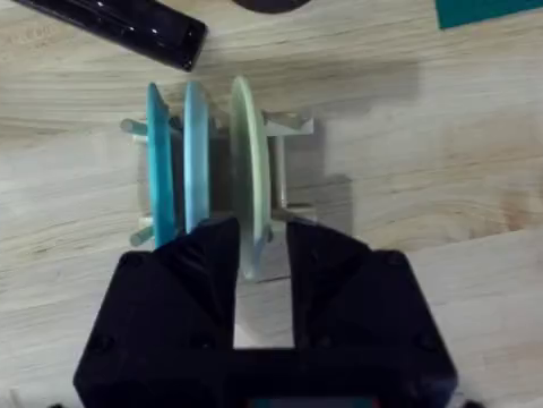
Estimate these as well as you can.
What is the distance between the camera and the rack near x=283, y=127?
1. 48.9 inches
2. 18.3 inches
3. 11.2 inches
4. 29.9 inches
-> 3.
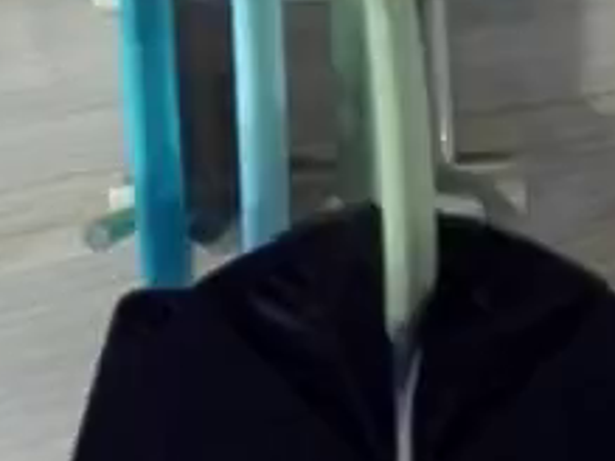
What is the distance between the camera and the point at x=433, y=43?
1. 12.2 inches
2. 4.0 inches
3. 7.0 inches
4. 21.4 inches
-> 1.
